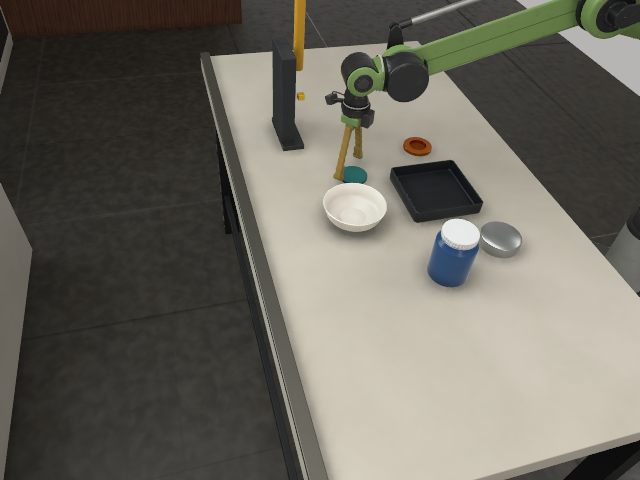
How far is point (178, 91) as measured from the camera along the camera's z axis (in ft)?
10.139

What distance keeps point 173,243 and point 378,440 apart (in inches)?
61.58

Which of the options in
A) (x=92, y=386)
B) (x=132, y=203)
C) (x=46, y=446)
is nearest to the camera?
(x=46, y=446)

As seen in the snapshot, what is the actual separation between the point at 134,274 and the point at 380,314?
4.425ft

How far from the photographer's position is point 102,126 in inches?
110.43

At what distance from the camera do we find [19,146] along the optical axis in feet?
8.679

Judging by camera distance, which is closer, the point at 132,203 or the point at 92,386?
the point at 92,386

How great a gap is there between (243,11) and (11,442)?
3272mm

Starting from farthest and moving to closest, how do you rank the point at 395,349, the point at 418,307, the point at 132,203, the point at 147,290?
the point at 132,203 > the point at 147,290 > the point at 418,307 > the point at 395,349

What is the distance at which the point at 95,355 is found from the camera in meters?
1.854

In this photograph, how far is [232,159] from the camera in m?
1.387

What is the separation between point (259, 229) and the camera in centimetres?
123.3

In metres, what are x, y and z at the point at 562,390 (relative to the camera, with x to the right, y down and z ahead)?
(0.451, 0.280, 0.985)

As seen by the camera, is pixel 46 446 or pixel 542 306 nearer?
pixel 542 306

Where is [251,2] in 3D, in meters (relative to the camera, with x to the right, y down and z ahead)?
(-0.522, -1.808, 4.035)

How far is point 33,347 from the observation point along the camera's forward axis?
1.862 meters

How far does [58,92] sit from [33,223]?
108.6cm

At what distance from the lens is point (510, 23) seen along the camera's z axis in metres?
1.181

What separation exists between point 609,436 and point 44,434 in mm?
1567

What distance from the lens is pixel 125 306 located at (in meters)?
2.007

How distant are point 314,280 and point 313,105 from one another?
0.696 meters

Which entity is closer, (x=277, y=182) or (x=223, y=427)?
(x=277, y=182)

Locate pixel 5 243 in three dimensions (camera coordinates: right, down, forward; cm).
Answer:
(-108.0, 1.2, 182.0)
